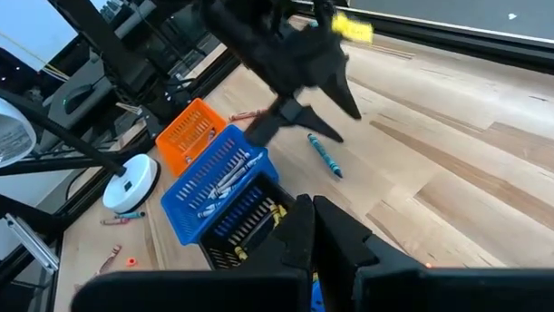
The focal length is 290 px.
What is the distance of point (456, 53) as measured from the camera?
1.190ft

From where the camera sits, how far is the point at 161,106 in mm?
649

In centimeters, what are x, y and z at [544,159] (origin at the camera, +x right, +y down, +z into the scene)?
(23.5, 0.3, 24.7)

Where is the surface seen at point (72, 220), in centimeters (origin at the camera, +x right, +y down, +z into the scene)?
(-46.5, 14.8, 67.9)

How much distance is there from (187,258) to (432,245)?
1.042ft

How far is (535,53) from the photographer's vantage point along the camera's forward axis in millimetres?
291

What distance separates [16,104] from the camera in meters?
0.455

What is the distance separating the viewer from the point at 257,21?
278 mm

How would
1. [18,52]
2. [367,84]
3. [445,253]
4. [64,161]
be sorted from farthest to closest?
[18,52]
[64,161]
[367,84]
[445,253]

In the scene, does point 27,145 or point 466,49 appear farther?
point 27,145

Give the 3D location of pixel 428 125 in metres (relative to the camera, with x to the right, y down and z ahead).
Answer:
(0.173, -0.035, 0.328)

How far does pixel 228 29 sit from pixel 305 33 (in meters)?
0.075

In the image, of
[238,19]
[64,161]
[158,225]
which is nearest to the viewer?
[238,19]

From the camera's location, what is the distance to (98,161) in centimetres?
58.9

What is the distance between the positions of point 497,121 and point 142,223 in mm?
542

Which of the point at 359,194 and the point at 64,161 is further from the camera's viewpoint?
the point at 64,161

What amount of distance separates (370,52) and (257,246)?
0.336 metres

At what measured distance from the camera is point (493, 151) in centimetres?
27.4

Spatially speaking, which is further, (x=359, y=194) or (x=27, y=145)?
(x=27, y=145)

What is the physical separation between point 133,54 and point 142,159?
20.1 cm

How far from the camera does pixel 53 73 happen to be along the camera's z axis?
259.1 centimetres

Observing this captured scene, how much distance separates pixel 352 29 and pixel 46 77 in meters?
3.217

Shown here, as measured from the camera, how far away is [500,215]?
243 millimetres
